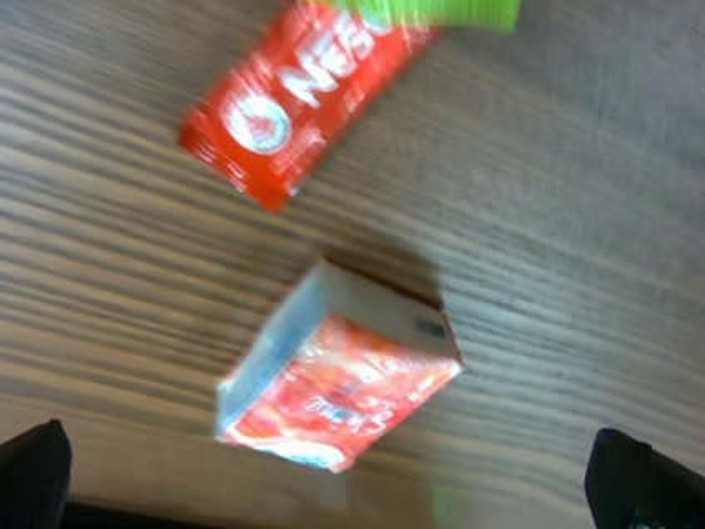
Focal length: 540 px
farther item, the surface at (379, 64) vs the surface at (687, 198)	the surface at (687, 198)
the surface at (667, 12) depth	4.9 inches
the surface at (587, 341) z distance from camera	7.9 inches
